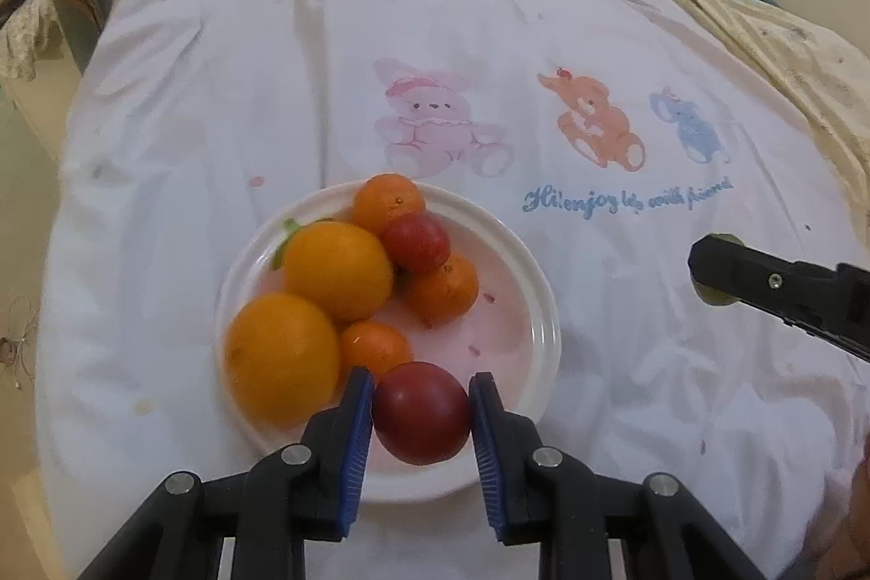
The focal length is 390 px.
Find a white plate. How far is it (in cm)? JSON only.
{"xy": [536, 282], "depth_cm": 24.2}
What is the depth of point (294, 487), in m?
0.07
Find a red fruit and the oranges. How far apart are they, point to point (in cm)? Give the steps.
Red fruit: at (420, 413), depth ≈ 10.8 cm
Oranges: at (336, 269), depth ≈ 19.6 cm
Gap across the image ≈ 6.1 cm
Depth gap = 19.6 − 10.8 = 8.8 cm
Straight-line distance = √(gap across the image² + depth gap²) = √(6.1² + 8.8²) = 10.7 cm
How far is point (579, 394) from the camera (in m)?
0.23
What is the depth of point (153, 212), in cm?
21.9
